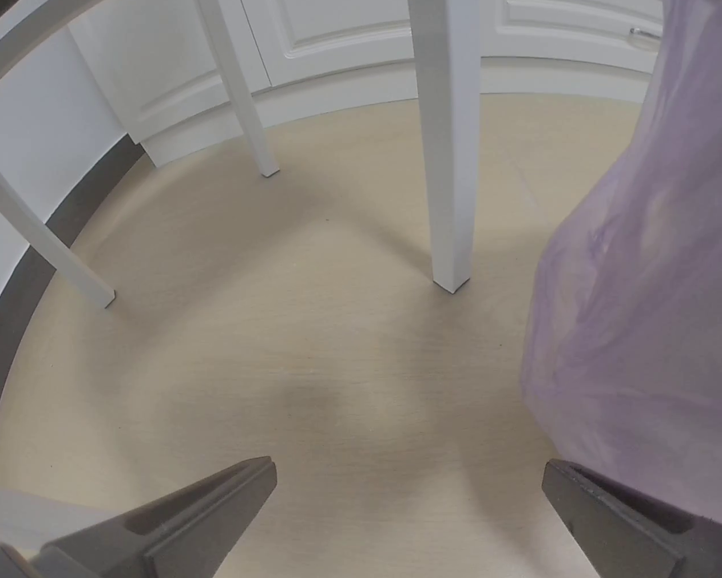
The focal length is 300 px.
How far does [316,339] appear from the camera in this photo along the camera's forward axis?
0.849 ft

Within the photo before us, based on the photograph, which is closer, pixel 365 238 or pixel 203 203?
pixel 365 238

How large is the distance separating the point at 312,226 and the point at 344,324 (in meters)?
0.153

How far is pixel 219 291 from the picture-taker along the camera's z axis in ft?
1.092

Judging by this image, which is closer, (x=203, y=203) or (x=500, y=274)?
(x=500, y=274)

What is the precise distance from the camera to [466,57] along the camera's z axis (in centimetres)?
11.7

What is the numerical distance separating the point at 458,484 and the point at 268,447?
0.475ft

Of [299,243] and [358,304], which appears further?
[299,243]

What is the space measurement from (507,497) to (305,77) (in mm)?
722

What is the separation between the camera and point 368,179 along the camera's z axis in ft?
1.314

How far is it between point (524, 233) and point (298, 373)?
0.262m

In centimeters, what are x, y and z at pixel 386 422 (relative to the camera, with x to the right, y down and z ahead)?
(1.7, 9.6, 20.0)

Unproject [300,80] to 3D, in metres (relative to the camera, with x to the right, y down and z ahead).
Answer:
(-0.136, -0.431, 0.551)

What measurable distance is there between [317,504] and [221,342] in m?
0.181

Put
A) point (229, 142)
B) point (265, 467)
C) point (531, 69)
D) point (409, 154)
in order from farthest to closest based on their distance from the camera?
point (229, 142) > point (531, 69) > point (409, 154) > point (265, 467)

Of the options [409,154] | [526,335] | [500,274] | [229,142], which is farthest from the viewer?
[229,142]

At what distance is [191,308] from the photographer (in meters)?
0.328

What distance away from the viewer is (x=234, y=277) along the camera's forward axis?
1.114 ft

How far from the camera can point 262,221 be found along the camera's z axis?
0.396m

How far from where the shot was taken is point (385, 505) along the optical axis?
16.6 cm

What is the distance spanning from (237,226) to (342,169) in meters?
0.172

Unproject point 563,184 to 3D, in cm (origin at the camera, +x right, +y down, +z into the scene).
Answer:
(25.5, -14.2, 31.8)

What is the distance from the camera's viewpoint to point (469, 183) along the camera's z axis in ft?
0.577
